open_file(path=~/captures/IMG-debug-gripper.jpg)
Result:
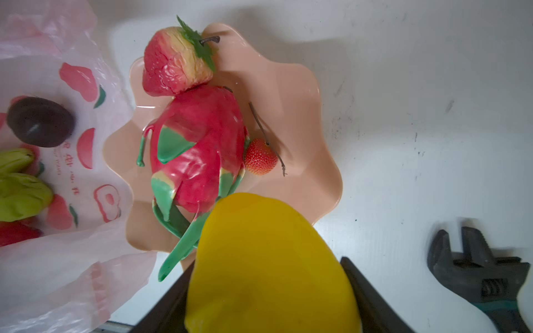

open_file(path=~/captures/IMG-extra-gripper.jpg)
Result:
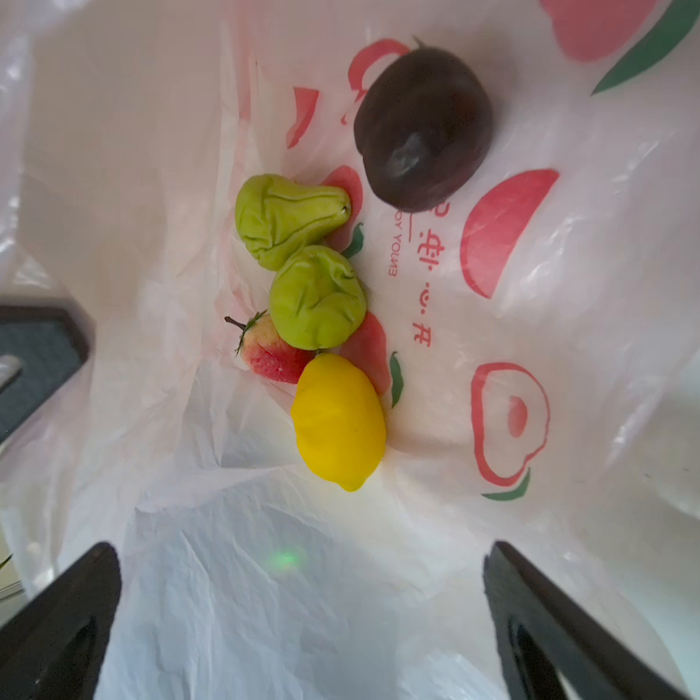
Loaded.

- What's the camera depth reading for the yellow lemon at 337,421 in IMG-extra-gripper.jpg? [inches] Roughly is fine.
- Approximately 10 inches.
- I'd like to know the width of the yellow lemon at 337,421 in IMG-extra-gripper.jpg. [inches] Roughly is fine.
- Approximately 3 inches.
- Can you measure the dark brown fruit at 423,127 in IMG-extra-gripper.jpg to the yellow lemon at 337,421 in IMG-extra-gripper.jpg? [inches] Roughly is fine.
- Approximately 6 inches.
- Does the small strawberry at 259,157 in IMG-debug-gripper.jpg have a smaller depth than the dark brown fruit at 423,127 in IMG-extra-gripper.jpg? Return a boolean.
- False
